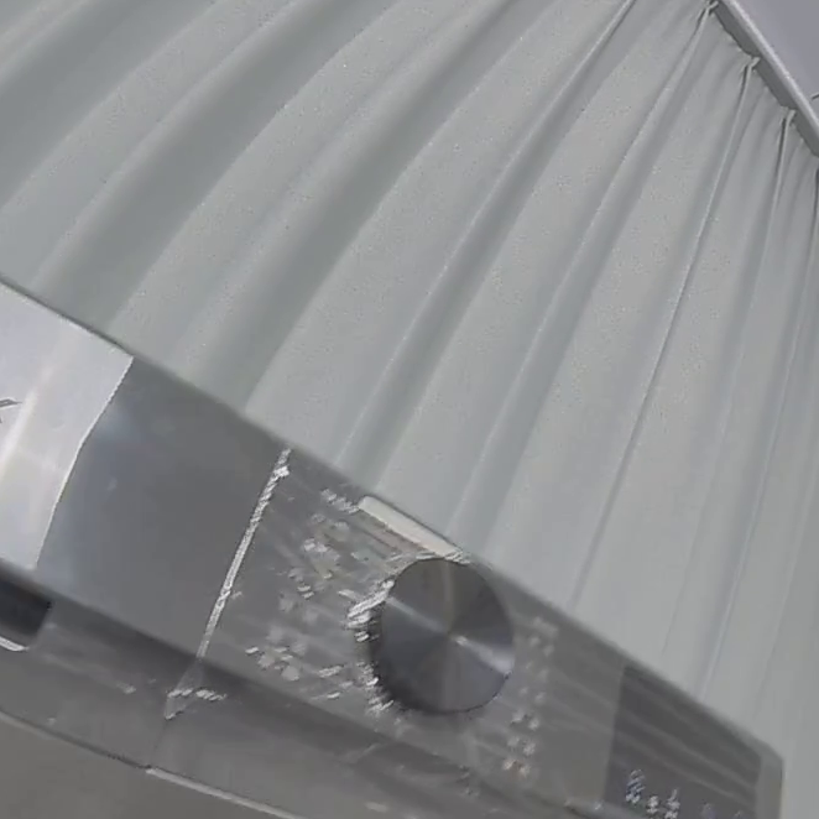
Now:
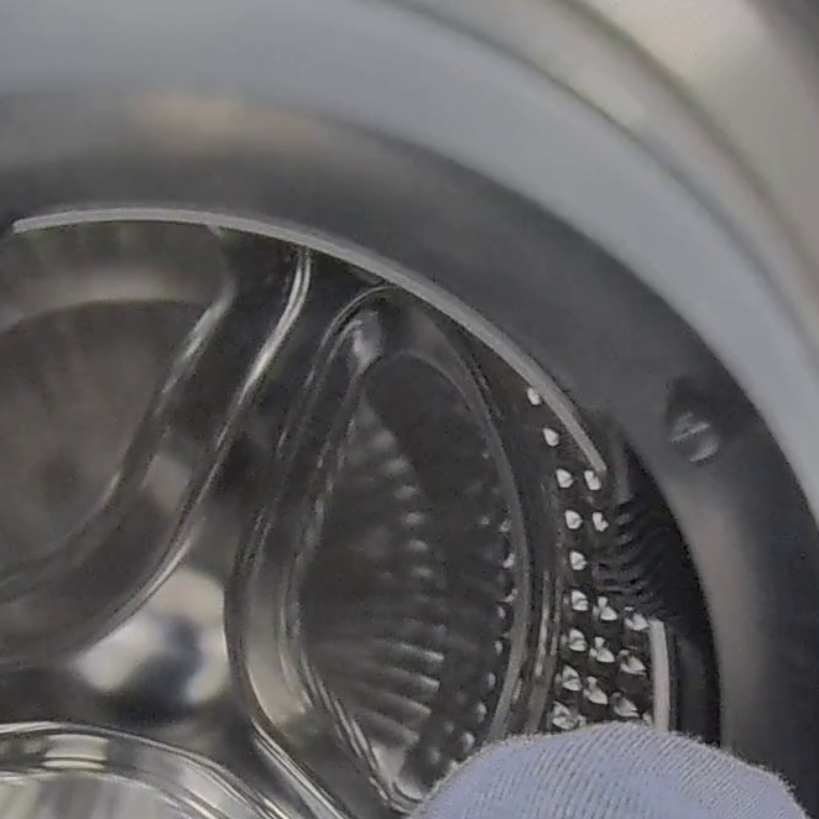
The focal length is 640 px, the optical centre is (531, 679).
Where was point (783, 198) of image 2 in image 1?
out of view
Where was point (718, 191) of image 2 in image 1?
out of view
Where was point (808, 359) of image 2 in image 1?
out of view
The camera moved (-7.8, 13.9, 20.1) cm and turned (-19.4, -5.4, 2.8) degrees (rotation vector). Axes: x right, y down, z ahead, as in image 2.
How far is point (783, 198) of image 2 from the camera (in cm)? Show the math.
In image 1: out of view, so can't triangulate
Depth ≈ 9.3 cm
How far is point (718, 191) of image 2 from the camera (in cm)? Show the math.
In image 1: out of view, so can't triangulate
Depth ≈ 8.6 cm
